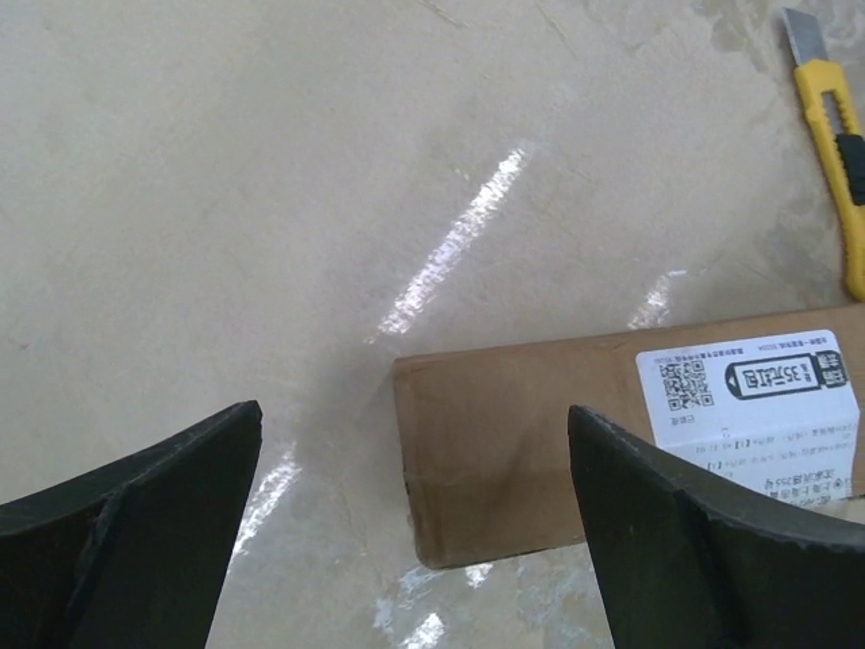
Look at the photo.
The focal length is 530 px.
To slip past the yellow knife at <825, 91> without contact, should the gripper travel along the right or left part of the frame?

Left

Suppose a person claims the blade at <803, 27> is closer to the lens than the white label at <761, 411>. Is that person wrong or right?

Wrong

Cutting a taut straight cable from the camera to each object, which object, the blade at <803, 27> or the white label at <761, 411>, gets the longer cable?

The blade

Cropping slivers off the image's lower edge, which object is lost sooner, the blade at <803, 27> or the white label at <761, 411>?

The white label

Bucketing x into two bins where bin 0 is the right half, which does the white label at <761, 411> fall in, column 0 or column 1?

Column 0

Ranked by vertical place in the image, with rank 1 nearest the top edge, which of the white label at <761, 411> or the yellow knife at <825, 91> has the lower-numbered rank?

The yellow knife

